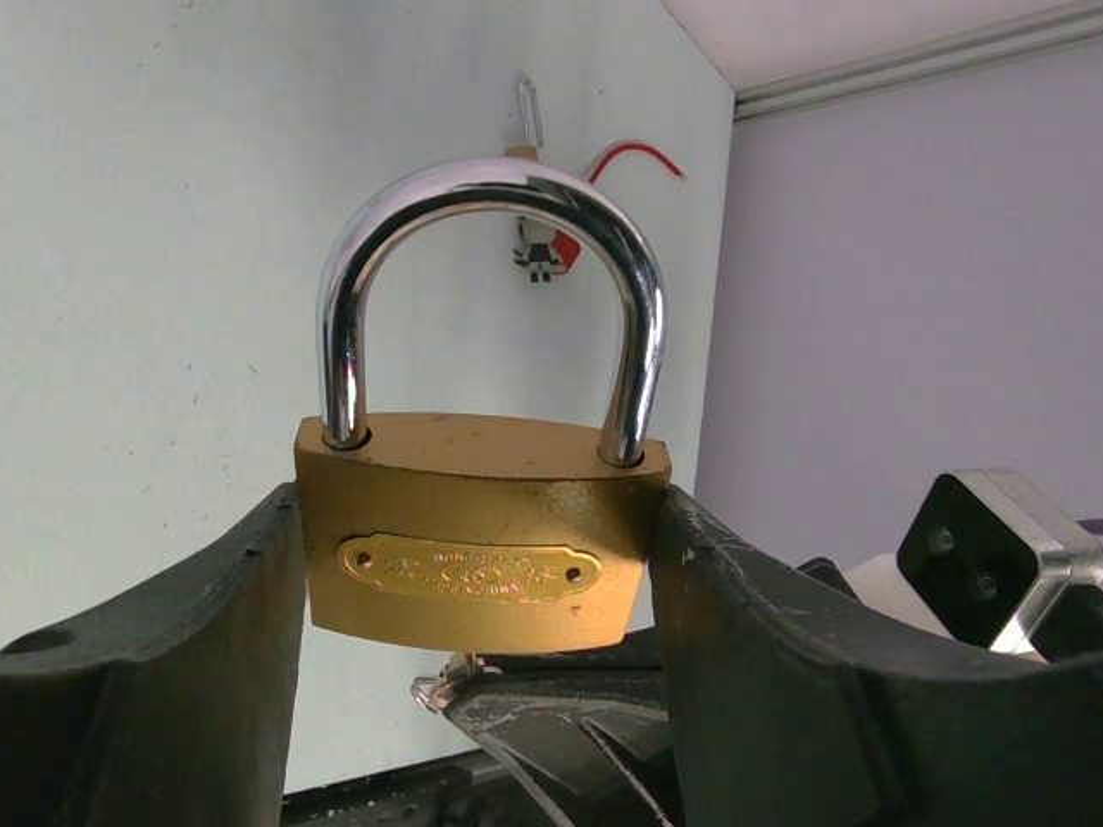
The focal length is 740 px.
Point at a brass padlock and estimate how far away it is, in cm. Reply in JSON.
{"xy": [481, 516], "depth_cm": 13.0}
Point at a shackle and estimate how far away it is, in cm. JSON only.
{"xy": [502, 185], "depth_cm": 10.4}
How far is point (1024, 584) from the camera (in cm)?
19.5
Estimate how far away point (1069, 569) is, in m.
0.191
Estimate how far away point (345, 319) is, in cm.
11.6
